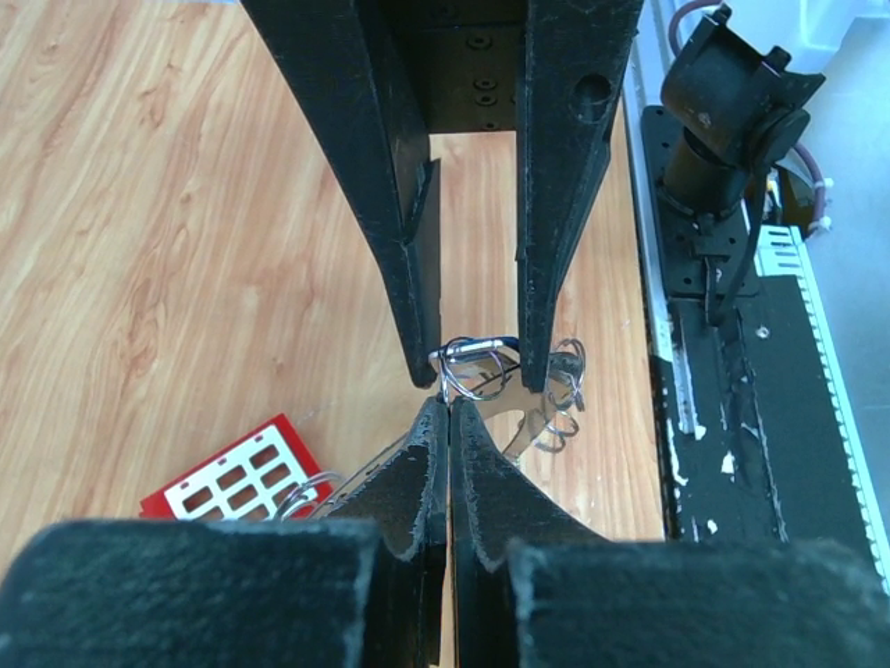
Which direction and how far sideways to align the fingertips with the red block at pixel (237, 475), in cm?

Around 12.8 cm left.

Forward gap along the gripper's pointing direction between gripper tips and the red block at pixel (237, 475), in cm?

7.9 cm forward.

